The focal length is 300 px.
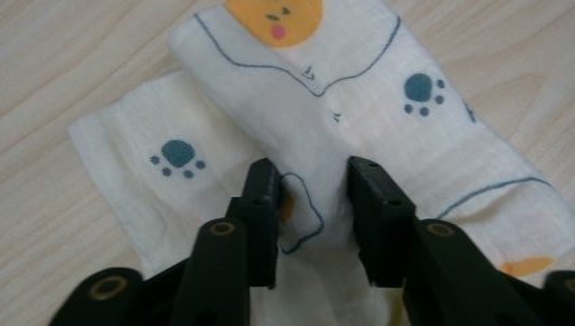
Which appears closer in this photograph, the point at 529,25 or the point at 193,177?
the point at 193,177

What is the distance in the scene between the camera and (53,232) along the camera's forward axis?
11.9 cm

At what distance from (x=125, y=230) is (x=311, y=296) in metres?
0.078

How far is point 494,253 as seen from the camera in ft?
0.290

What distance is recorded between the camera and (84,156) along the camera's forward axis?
11.9cm

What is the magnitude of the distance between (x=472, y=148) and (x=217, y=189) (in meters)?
0.082

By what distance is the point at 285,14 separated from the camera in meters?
0.100

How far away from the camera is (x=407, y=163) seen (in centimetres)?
9.4

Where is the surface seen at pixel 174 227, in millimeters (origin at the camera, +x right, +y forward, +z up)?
(-36, 93, -20)

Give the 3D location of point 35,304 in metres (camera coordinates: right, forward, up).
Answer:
(-0.100, 0.116, -0.056)

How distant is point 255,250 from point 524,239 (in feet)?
0.262

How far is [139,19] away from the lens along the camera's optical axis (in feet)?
0.419

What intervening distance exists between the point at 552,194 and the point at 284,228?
82 mm

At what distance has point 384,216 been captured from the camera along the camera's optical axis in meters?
0.070

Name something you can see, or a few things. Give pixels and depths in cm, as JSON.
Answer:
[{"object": "cloth", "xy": [319, 136], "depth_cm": 9.2}]

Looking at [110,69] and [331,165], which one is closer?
[331,165]

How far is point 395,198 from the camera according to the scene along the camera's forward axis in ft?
0.238
